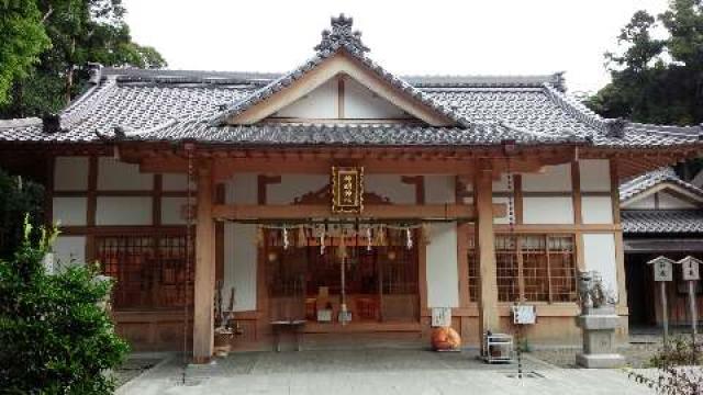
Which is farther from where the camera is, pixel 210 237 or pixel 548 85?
pixel 548 85

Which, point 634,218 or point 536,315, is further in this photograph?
point 634,218

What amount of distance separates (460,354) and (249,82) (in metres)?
11.1

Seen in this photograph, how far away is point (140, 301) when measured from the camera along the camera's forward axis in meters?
14.8

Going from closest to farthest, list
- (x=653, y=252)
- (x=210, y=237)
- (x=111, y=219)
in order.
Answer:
(x=210, y=237) < (x=111, y=219) < (x=653, y=252)

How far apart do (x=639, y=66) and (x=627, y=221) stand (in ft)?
63.6

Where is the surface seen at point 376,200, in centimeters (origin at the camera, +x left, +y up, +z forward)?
(-62, -7, 1545)

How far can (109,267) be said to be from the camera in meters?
14.8

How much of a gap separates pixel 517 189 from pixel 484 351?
4838mm

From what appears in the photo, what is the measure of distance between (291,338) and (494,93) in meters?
10.4

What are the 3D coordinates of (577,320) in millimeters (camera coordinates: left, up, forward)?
(-4654, -2548, 12797)

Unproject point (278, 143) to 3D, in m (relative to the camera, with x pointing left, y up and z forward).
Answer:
(1.38, 1.03, 11.73)

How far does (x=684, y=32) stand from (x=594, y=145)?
2449 cm

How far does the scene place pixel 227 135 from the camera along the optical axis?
12.6 m

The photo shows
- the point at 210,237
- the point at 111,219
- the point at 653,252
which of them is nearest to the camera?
the point at 210,237

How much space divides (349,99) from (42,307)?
8651 mm

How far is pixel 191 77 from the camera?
1983 cm

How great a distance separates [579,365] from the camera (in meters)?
12.4

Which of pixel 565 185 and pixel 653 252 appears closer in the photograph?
pixel 565 185

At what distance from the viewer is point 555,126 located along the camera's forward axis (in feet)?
54.2

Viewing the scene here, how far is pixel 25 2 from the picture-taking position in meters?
12.0

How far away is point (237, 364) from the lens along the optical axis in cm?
1259

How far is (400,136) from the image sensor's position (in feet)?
41.7
